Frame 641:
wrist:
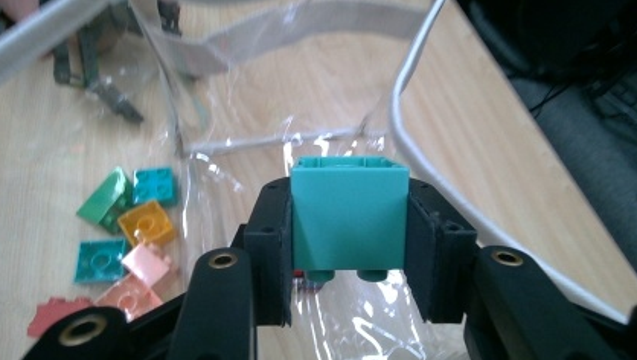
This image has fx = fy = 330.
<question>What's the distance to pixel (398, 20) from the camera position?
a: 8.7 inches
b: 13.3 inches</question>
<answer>a</answer>
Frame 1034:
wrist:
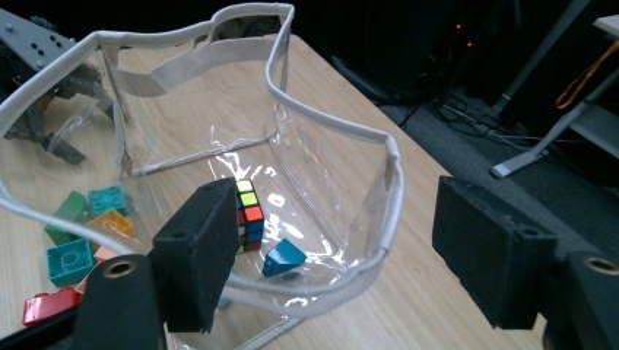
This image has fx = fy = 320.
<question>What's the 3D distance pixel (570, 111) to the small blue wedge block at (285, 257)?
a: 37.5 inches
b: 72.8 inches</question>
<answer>b</answer>
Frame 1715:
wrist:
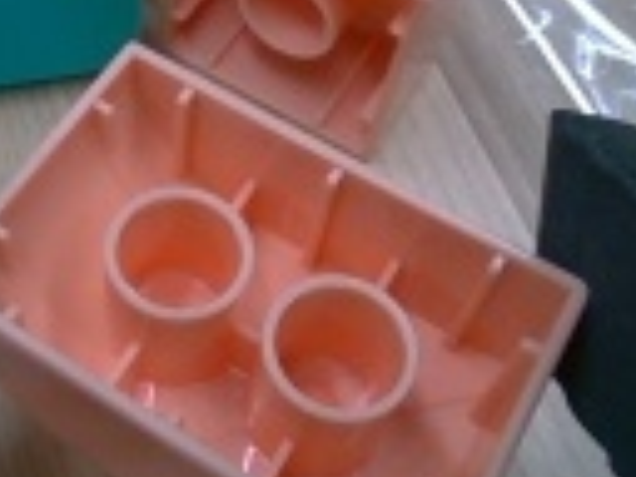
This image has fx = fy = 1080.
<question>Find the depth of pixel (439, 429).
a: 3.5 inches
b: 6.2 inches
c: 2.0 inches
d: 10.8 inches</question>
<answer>a</answer>
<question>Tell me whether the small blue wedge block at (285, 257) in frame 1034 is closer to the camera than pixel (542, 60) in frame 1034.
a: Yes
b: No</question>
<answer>a</answer>
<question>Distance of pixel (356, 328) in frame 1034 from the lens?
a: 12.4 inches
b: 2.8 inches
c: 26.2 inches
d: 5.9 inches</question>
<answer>a</answer>
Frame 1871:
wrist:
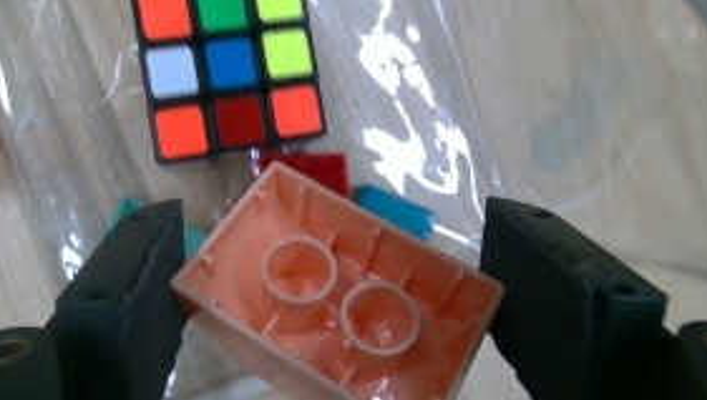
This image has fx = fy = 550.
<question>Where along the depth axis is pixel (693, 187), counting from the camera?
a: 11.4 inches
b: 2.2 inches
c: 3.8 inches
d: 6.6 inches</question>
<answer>a</answer>
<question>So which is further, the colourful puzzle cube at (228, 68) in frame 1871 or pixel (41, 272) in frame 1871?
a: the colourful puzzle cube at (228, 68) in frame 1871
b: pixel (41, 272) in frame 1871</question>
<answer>b</answer>
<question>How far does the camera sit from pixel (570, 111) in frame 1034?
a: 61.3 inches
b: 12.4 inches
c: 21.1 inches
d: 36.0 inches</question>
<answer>a</answer>
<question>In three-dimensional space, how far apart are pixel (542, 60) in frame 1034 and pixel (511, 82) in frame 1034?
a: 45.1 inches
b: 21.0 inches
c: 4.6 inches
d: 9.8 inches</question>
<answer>d</answer>
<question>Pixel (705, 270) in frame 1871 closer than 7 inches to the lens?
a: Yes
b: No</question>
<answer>b</answer>
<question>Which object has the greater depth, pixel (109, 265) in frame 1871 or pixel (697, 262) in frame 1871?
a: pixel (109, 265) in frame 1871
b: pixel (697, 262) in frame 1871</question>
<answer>b</answer>
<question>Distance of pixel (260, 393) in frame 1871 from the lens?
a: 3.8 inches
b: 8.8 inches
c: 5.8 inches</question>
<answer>b</answer>
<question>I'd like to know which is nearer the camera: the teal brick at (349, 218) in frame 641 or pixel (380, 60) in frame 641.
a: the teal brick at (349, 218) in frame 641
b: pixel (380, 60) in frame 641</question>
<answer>a</answer>
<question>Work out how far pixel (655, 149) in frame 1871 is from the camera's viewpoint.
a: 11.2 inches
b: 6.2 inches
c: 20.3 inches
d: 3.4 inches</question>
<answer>a</answer>
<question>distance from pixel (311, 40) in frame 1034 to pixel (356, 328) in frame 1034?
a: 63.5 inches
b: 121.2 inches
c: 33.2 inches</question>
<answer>a</answer>
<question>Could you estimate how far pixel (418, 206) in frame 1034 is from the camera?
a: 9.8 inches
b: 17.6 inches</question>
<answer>b</answer>
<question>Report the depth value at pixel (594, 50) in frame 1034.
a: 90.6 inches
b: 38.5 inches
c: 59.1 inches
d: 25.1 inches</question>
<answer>c</answer>
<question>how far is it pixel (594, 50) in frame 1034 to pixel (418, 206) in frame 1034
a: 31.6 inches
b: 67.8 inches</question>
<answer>b</answer>
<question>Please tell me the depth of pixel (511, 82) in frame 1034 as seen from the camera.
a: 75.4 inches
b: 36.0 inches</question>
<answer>a</answer>
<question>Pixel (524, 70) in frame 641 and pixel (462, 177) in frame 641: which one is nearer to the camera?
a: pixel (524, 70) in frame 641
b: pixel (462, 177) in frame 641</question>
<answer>b</answer>
